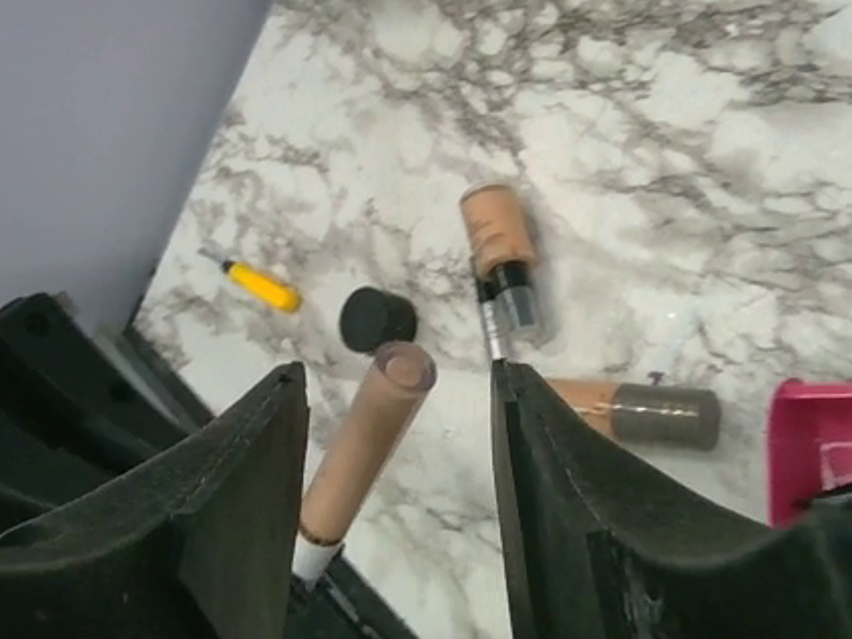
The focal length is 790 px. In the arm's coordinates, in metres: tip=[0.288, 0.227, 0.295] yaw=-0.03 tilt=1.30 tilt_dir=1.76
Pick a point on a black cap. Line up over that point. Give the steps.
Black cap: at (376, 318)
Where the gripper would land: (424, 387)
Gap right in the picture ≈ -0.243 m
Gap up in the picture ≈ 0.122 m
Picture right, in the arm's axes = (cos(yaw), sin(yaw)) = (cos(-0.03), sin(-0.03)) = (1.000, -0.030)
Picture up, in the arm's axes = (-sin(yaw), cos(yaw)) = (0.030, 1.000)
Move = gap right × picture right + gap up × picture up = -0.243 × (1.000, -0.030) + 0.122 × (0.030, 1.000) = (-0.239, 0.129) m
Goal = tip + move = (0.288, 0.227) + (-0.239, 0.129) = (0.049, 0.356) m
Length of the move = √((-0.239)² + 0.129²) = 0.272 m
Lined up already (within 0.02 m)? 0.272 ≥ 0.02, so no
